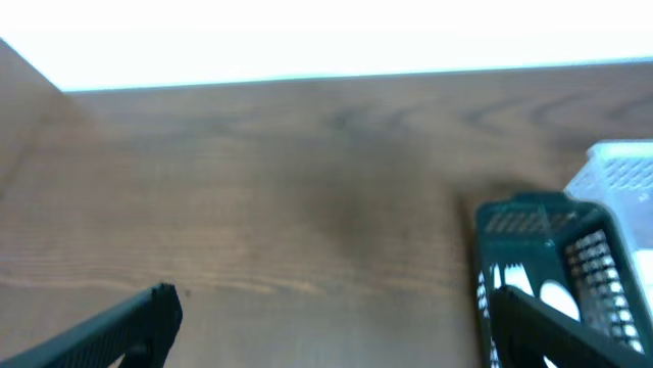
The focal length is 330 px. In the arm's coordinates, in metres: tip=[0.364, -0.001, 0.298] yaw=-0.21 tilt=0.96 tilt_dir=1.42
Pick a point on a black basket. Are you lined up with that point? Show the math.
Black basket: at (547, 233)
Where the gripper would land, going straight down: (350, 349)
Offset right in the picture ≈ 0.230 m
Offset up in the picture ≈ 0.120 m
Picture right, in the arm's axes = (cos(yaw), sin(yaw)) = (cos(-0.21), sin(-0.21)) = (0.978, -0.208)
Picture up, in the arm's axes = (-sin(yaw), cos(yaw)) = (0.208, 0.978)
Move = offset right × picture right + offset up × picture up = 0.230 × (0.978, -0.208) + 0.120 × (0.208, 0.978) = (0.250, 0.070) m
New position = tip + move = (0.364, -0.001) + (0.250, 0.070) = (0.614, 0.069) m
Distance to move = √(0.250² + 0.070²) = 0.260 m
Lined up (within 0.02 m)? 0.260 ≥ 0.02, so no
